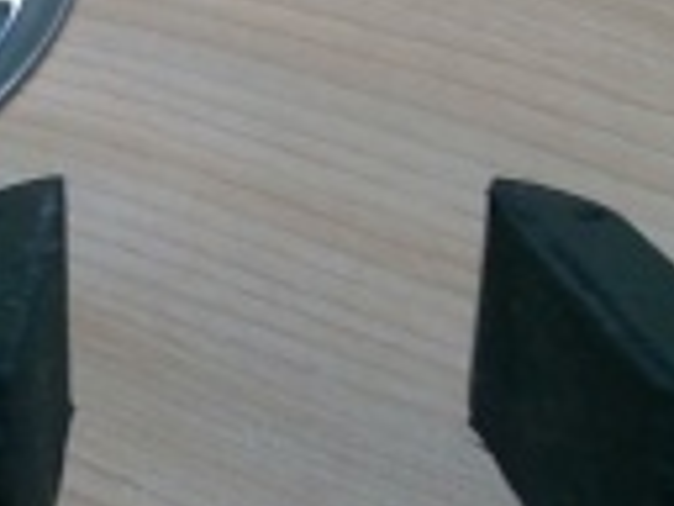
- Who is nearer to the camera, point (x=534, y=97) or point (x=355, y=324)? Return JSON.
- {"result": "point (x=355, y=324)"}
- What depth would a depth sensor at the camera report for point (x=271, y=445) (mm)? Return JSON.
- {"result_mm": 185}
- Camera distance of point (x=402, y=55) (mm)? Return JSON.
- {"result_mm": 232}
- Checking: how far is point (x=455, y=197) from my camera right now (mm)? Return JSON.
- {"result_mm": 214}
- Please report the distance between the lens and point (x=160, y=176). Use mm. Return JSON.
- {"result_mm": 211}
